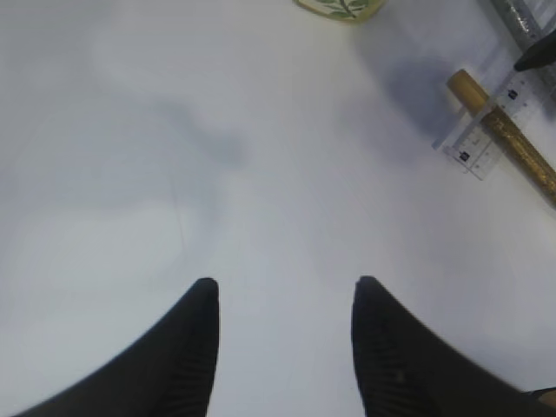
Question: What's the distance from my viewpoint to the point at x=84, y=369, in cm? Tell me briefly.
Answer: The distance between the lens and the point at x=84, y=369 is 25.9 cm.

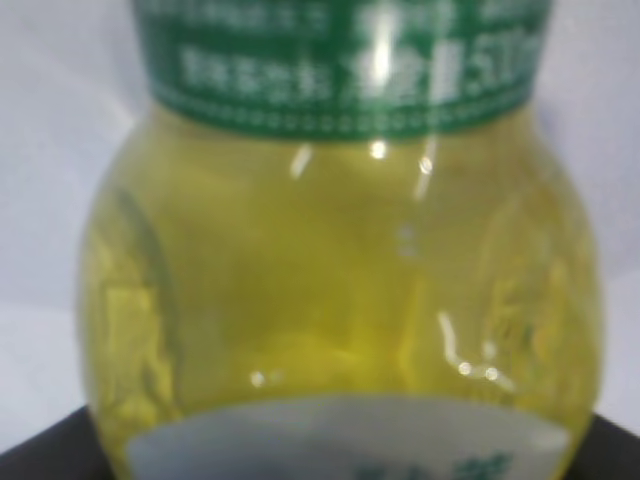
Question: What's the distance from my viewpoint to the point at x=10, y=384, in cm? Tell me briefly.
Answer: The distance between the lens and the point at x=10, y=384 is 14.4 cm.

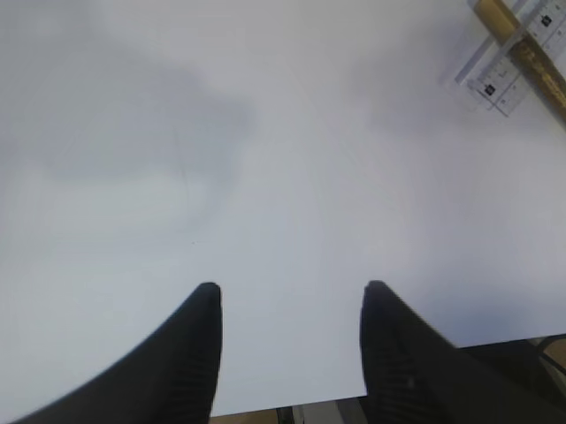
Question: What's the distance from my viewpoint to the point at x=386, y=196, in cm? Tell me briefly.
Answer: The distance between the lens and the point at x=386, y=196 is 25.9 cm.

